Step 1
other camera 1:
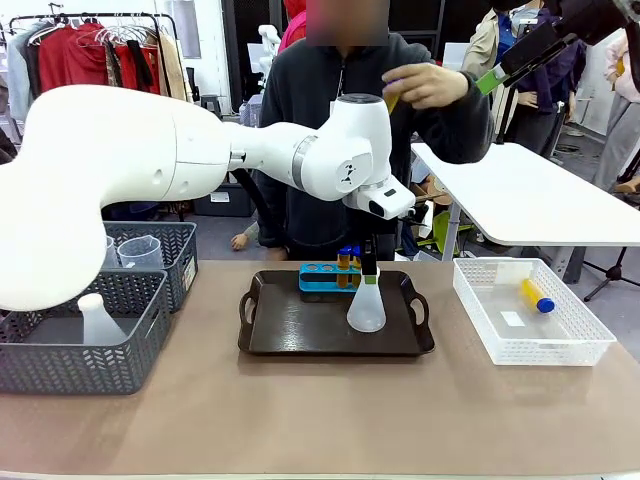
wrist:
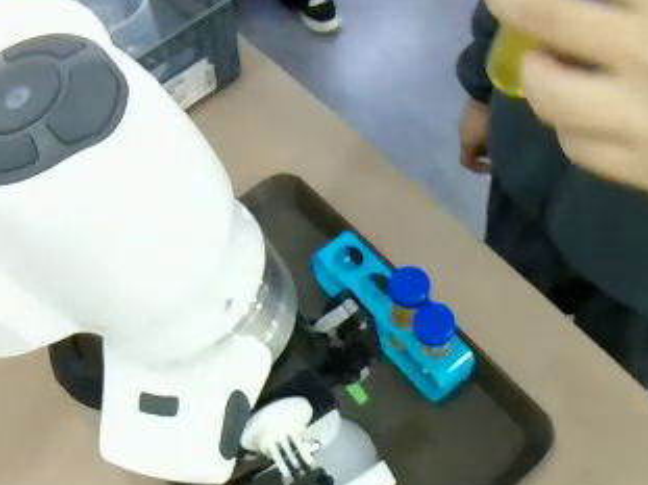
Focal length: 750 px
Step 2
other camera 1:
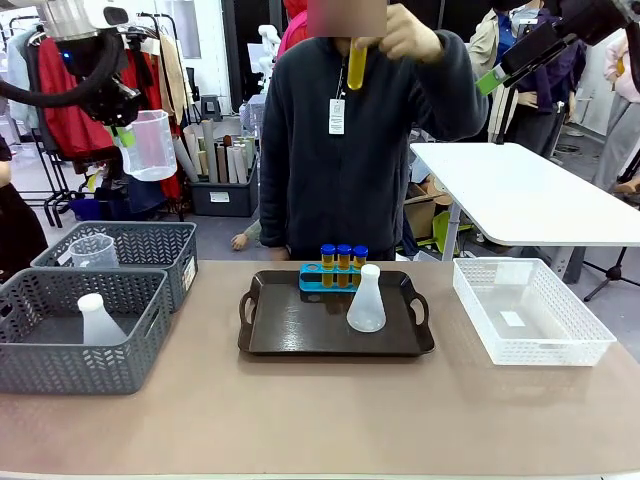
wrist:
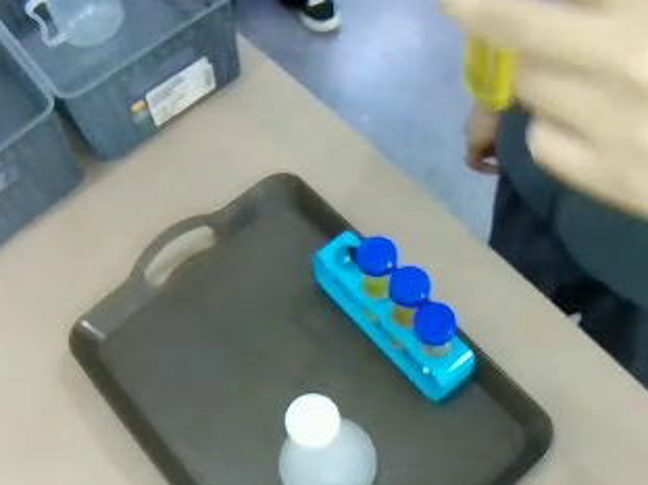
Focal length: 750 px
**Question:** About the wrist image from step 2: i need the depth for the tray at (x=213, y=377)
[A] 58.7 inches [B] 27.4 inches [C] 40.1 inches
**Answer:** B

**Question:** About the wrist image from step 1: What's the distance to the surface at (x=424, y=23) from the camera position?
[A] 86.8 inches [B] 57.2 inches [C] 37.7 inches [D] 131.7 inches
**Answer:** A

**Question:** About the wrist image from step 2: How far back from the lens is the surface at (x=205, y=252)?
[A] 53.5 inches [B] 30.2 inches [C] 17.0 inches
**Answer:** B

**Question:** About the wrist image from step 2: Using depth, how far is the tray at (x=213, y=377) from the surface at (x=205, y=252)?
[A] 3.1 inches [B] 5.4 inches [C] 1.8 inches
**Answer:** B

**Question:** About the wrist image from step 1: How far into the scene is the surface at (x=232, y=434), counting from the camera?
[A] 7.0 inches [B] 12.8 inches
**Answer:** B

